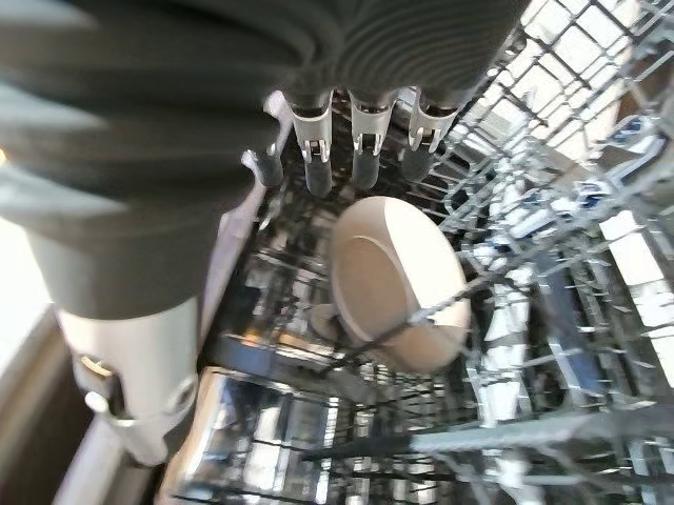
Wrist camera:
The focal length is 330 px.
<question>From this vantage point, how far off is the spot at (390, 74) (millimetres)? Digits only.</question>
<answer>80</answer>
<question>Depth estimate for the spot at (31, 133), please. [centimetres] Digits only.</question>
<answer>4.9</answer>
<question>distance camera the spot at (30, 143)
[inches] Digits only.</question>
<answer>2.0</answer>
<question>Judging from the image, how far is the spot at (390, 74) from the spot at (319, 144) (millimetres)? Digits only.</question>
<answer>73</answer>
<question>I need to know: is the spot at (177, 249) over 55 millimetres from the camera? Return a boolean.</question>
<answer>True</answer>
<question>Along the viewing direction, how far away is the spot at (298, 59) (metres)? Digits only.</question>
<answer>0.062</answer>
